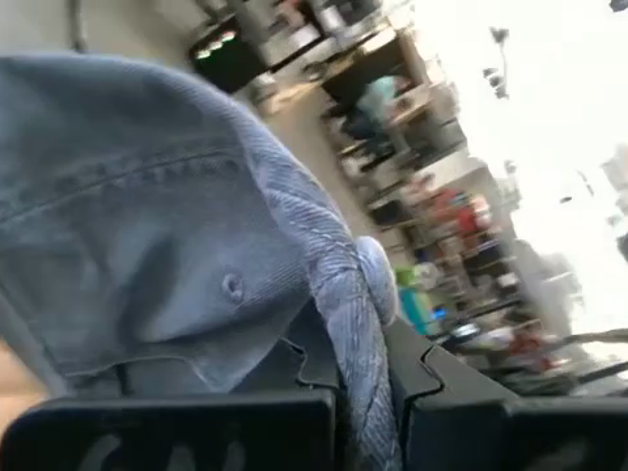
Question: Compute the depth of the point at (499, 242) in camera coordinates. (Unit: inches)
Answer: Looks like 191.8 in.

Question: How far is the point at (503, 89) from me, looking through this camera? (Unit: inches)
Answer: The depth is 184.5 in.

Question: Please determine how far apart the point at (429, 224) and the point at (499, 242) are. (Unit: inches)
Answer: About 31.9 in.

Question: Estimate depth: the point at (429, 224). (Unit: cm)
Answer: Approximately 516.8 cm.

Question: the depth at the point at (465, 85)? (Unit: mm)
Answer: I'd say 4773 mm.

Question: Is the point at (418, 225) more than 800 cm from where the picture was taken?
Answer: no

